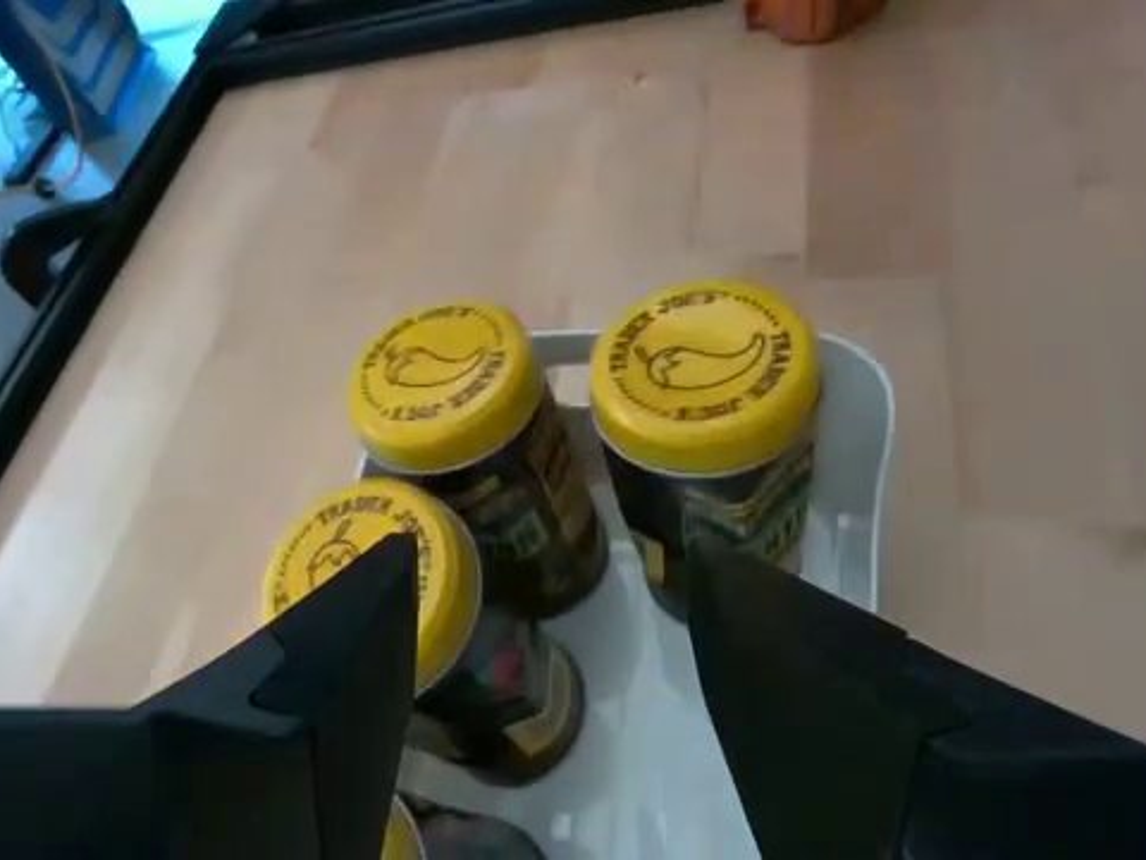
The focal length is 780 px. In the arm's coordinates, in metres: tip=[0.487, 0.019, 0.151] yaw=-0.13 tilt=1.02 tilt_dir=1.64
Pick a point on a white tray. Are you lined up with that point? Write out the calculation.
White tray: pixel (633, 801)
Where the gripper would land if it went straight down: (659, 795)
Error right in the image ≈ -0.008 m
Error up in the image ≈ -0.001 m
Image right, in the arm's axes = (cos(yaw), sin(yaw)) = (cos(-0.13), sin(-0.13)) = (0.992, -0.130)
Image up, in the arm's axes = (-sin(yaw), cos(yaw)) = (0.130, 0.992)
Move = error right × image right + error up × image up = -0.008 × (0.992, -0.130) + (-0.001) × (0.130, 0.992) = (-0.008, 0.000) m
Target = tip + move = (0.487, 0.019) + (-0.008, 0.000) = (0.479, 0.019) m
Length of the move = √((-0.008)² + 0.000²) = 0.008 m
Lined up (within 0.02 m)? 0.008 < 0.02, so yes
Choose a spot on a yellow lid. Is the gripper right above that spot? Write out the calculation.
Yellow lid: pixel (703, 373)
Where the gripper would land if it went straight down: (659, 795)
Error right in the image ≈ 0.031 m
Error up in the image ≈ 0.058 m
Image right, in the arm's axes = (cos(yaw), sin(yaw)) = (cos(-0.13), sin(-0.13)) = (0.992, -0.130)
Image up, in the arm's axes = (-sin(yaw), cos(yaw)) = (0.130, 0.992)
Move = error right × image right + error up × image up = 0.031 × (0.992, -0.130) + 0.058 × (0.130, 0.992) = (0.038, 0.054) m
Target = tip + move = (0.487, 0.019) + (0.038, 0.054) = (0.525, 0.073) m
Length of the move = √(0.038² + 0.054²) = 0.066 m
Lined up (within 0.02 m)? 0.066 ≥ 0.02, so no
